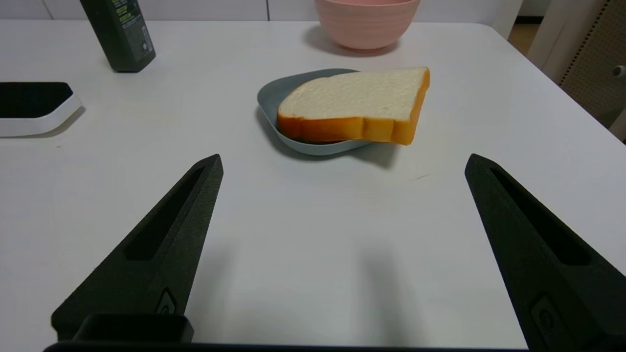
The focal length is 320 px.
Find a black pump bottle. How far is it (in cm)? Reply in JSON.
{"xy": [119, 34], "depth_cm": 38.1}
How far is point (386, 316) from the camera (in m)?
0.18
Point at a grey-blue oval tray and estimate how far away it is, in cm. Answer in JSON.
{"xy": [273, 92], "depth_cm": 33.4}
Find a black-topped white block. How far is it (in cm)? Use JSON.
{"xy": [34, 104], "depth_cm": 30.7}
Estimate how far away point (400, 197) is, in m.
0.25
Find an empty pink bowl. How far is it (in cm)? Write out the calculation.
Location: (367, 22)
Endpoints: (321, 25), (409, 25)
Apparent span = 409 - 321 = 88 px
Actual span ~ 12.1 cm
Depth = focal length * actual span / apparent span = 320 * 12.1 / 88 = 44.0 cm
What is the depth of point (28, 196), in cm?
25.5
